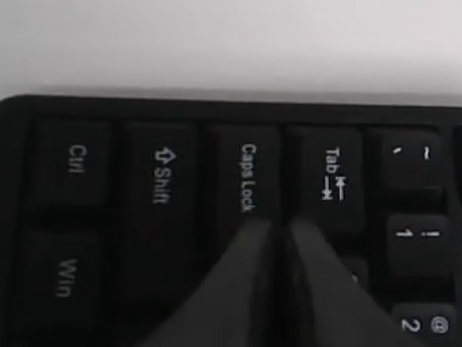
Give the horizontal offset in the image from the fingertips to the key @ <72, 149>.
Left: 4.4 centimetres.
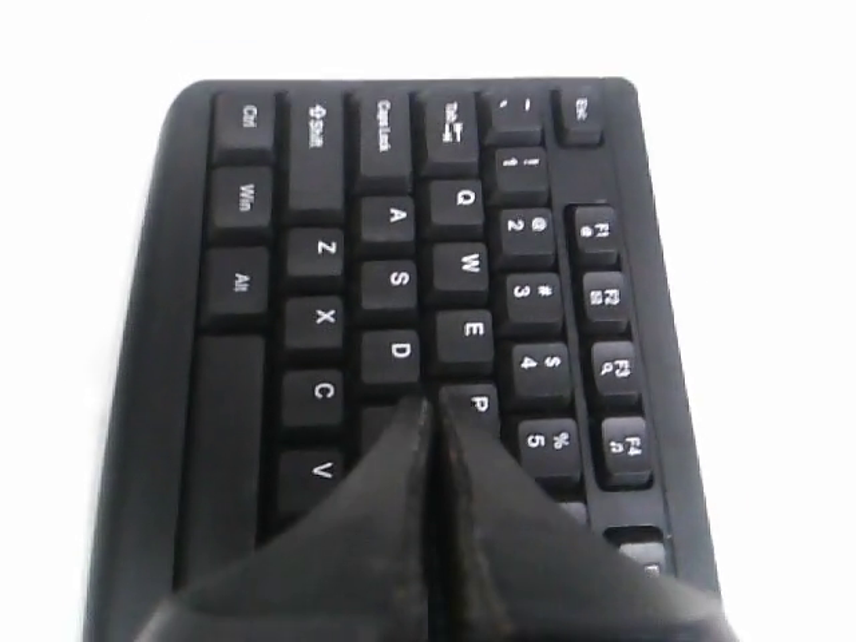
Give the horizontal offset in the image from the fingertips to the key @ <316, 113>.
Left: 3.2 centimetres.
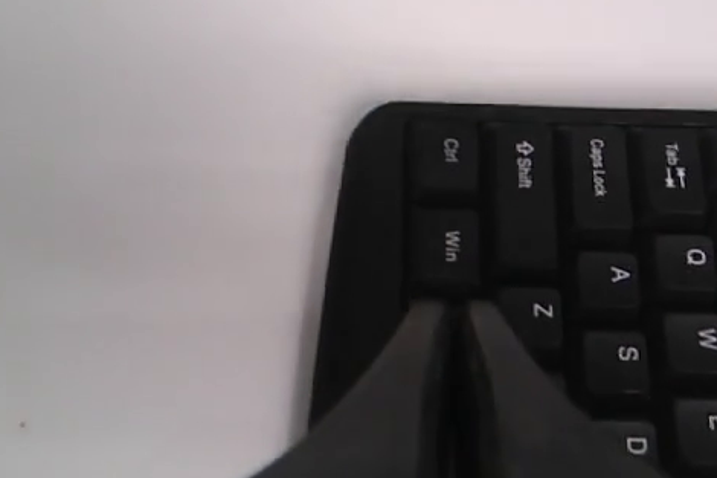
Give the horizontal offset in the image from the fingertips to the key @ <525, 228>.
Right: 1.9 centimetres.
